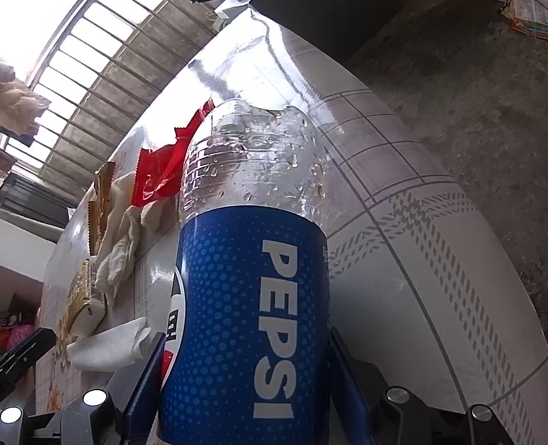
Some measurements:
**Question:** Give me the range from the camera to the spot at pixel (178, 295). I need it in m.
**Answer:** 0.093 m.

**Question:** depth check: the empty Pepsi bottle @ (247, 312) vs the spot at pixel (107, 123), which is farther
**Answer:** The spot at pixel (107, 123).

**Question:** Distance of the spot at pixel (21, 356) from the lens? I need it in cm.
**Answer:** 17.4 cm.

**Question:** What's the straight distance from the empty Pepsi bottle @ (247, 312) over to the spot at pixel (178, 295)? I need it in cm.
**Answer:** 2.6 cm.

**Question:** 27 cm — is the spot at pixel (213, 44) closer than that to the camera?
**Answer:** Nope.

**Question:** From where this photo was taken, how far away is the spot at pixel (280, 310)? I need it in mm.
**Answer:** 85 mm.

